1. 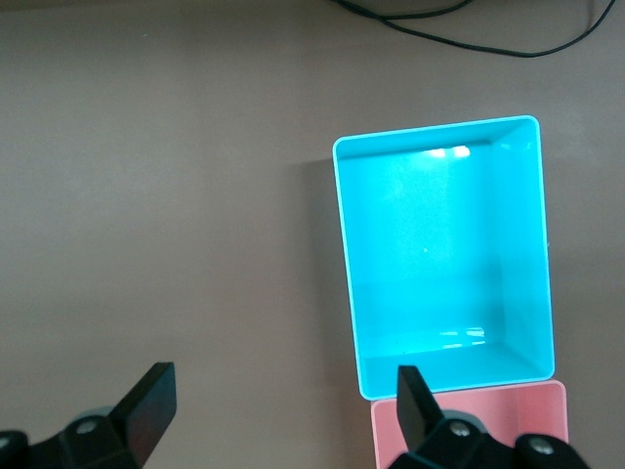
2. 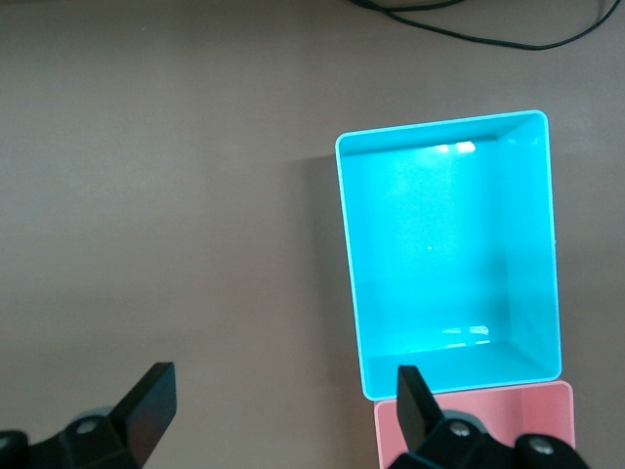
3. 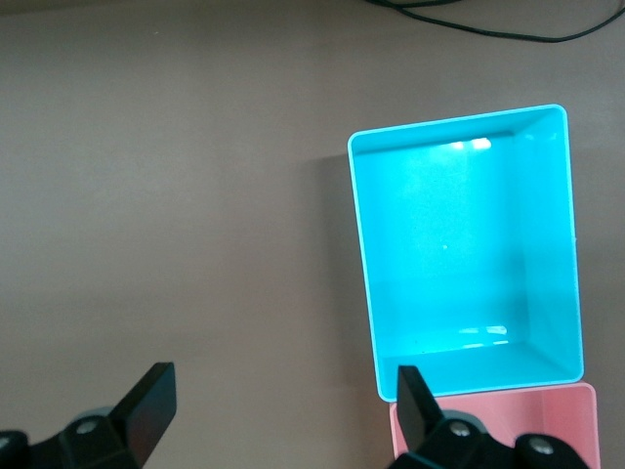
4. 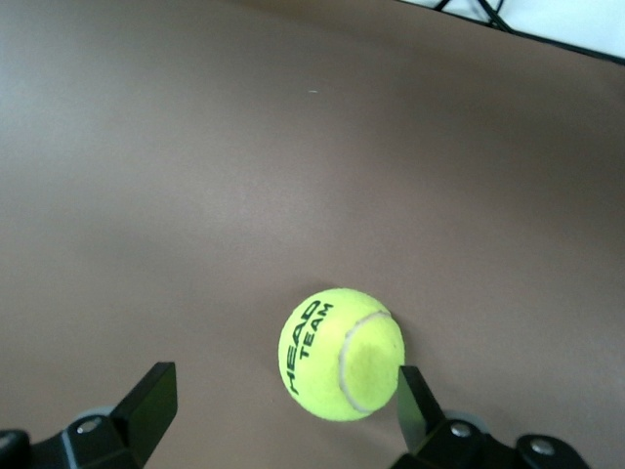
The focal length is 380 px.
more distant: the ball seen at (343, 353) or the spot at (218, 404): the spot at (218, 404)
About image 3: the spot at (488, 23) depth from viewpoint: 50 cm
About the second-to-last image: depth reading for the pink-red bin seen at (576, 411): 48 cm
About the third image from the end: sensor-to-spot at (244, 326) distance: 55 cm
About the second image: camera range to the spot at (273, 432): 57 cm
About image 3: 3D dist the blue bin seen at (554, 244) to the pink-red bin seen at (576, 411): 23 cm
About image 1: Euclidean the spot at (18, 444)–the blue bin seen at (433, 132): 43 cm
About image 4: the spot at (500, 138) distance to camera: 23 cm
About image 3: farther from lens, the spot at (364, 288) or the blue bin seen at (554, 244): the spot at (364, 288)
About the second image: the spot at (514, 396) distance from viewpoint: 55 cm
